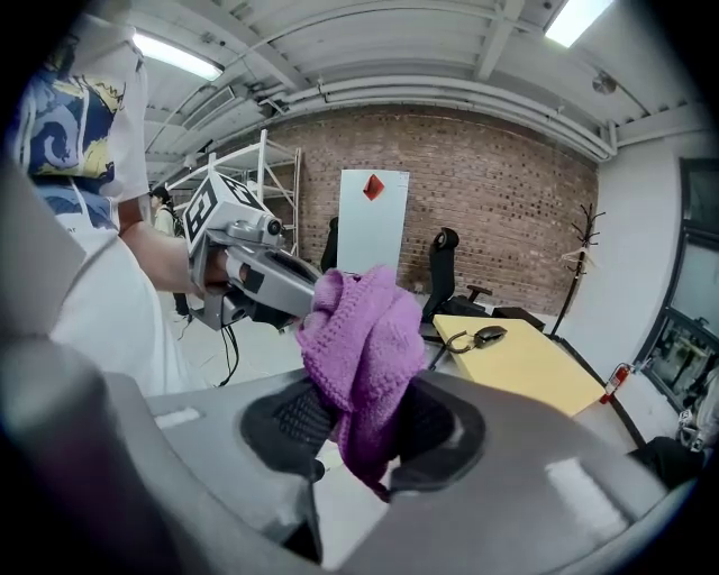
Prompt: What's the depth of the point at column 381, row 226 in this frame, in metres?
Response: Around 1.235 m.

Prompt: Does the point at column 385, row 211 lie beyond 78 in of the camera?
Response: no

